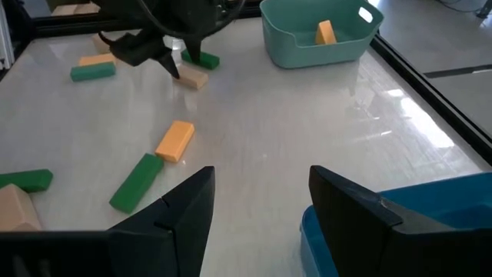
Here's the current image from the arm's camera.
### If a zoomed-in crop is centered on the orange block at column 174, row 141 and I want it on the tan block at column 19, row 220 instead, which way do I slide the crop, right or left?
left

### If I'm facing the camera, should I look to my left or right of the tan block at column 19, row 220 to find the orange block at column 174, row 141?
left

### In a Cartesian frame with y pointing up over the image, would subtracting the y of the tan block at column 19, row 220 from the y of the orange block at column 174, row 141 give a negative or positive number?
positive

